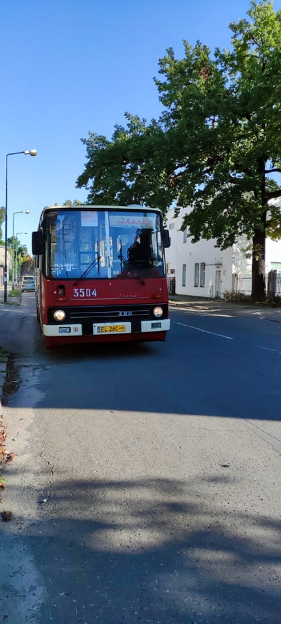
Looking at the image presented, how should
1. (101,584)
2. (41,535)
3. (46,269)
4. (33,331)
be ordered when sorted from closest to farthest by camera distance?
(101,584)
(41,535)
(46,269)
(33,331)

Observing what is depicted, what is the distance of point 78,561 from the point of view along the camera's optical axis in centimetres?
267

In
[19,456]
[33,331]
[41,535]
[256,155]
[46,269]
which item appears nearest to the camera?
[41,535]

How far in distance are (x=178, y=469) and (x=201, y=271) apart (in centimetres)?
3744

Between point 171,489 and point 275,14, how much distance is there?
86.6 ft

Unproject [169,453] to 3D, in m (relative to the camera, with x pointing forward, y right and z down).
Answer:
(4.23, 0.27, 1.32)

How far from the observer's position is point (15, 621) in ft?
7.27

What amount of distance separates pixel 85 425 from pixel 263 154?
2087cm

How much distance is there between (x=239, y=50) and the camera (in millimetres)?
23391

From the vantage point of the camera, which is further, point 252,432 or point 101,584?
point 252,432

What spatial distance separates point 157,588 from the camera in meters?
2.42

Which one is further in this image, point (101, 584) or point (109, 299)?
point (109, 299)

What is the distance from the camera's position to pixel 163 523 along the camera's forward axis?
121 inches

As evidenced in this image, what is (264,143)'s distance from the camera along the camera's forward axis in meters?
20.8

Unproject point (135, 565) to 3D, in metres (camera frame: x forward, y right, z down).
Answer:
(2.61, -0.03, 1.46)

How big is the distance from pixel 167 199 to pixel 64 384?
16.2m

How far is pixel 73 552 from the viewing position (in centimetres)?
276

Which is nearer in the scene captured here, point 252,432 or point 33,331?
point 252,432

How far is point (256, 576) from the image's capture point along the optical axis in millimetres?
2525

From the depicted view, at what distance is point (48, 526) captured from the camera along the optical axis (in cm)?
306

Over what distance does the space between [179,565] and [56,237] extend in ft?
21.9

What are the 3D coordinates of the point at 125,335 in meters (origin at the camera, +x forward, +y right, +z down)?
(8.84, -0.30, 0.45)

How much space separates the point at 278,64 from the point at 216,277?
19019 millimetres
